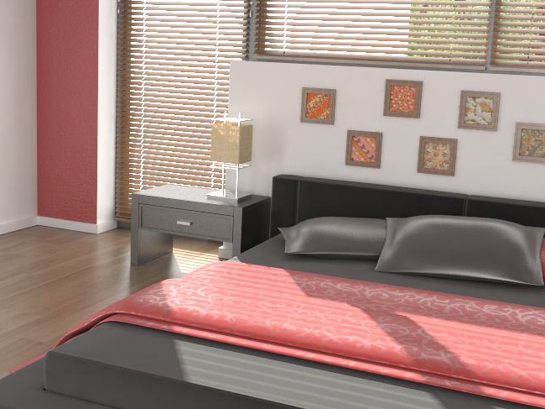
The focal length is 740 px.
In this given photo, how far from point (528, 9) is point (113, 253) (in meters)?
2.78

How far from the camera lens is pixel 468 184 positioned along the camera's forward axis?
396cm

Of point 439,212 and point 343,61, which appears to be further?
point 343,61

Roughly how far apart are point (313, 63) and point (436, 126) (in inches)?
36.9

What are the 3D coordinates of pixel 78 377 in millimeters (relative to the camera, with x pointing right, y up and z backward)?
(-574, -511, -2223)

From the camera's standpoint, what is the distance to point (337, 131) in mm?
4194

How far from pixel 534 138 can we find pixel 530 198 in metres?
0.31

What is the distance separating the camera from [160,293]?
270cm

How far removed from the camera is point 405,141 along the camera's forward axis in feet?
13.3

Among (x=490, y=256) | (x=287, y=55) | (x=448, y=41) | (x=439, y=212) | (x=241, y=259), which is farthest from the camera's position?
(x=287, y=55)

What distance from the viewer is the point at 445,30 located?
413 cm

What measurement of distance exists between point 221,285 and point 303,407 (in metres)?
0.93

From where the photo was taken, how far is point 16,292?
3759 mm

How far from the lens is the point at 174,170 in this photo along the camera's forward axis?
497 cm

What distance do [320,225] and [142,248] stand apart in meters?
1.28

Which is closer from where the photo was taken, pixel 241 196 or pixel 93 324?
pixel 93 324

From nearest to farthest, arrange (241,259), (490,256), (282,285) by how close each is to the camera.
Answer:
(282,285)
(490,256)
(241,259)

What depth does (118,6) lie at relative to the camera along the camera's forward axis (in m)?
4.97

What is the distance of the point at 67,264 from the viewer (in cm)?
430

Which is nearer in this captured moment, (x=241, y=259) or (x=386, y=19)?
(x=241, y=259)

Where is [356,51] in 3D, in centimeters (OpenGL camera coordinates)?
(50, 90, -435)

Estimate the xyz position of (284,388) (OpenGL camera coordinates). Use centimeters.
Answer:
(3, -51, -208)

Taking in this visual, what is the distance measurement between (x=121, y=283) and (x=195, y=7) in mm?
1899
